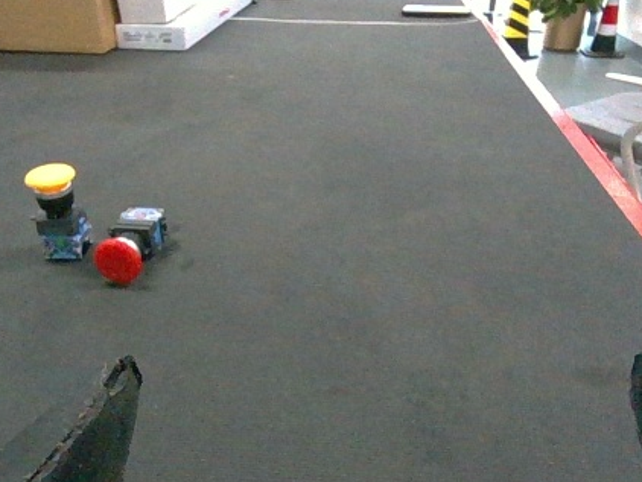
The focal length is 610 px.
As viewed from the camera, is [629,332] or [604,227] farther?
[604,227]

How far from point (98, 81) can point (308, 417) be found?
2.680 feet

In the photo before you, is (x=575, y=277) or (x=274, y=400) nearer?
(x=274, y=400)

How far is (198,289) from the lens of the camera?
1.631 ft

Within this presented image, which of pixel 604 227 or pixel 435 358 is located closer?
pixel 435 358

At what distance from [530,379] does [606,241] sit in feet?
0.768

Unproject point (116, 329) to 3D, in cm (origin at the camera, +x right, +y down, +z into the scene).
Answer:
(-15.1, 6.5, 45.4)

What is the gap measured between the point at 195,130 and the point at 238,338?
1.482 ft

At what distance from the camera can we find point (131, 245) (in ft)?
1.612

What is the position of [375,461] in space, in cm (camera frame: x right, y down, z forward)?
(3.1, 12.8, 35.3)

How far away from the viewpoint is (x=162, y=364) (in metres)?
0.422

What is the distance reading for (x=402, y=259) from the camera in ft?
1.787

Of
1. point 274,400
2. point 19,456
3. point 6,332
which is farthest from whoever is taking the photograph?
point 6,332

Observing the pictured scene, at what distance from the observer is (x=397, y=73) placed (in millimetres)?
1062

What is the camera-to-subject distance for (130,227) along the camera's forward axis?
521 millimetres

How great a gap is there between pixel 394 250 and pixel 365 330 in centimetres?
12.2

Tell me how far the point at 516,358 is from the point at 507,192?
28.7cm

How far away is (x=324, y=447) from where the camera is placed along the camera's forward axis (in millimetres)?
361

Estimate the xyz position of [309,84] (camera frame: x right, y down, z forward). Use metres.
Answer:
(-0.019, -0.257, 1.007)

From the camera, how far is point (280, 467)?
13.75 inches

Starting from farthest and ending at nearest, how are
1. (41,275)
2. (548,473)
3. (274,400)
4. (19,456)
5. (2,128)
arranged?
1. (2,128)
2. (41,275)
3. (274,400)
4. (548,473)
5. (19,456)

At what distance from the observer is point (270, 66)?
1.096 metres

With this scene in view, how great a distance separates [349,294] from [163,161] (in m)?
0.347
